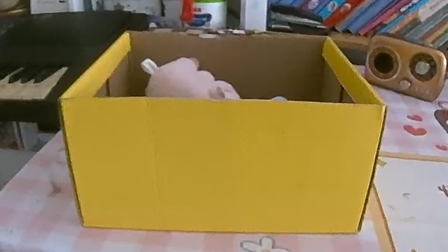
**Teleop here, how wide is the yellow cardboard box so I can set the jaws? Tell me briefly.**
The yellow cardboard box is approximately 23.2 cm in width.

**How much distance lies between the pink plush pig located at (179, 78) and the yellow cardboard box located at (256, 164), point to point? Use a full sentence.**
The direct distance between the pink plush pig located at (179, 78) and the yellow cardboard box located at (256, 164) works out to 17.1 cm.

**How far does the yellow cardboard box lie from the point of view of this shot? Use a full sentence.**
The distance from the camera to the yellow cardboard box is 31.2 cm.

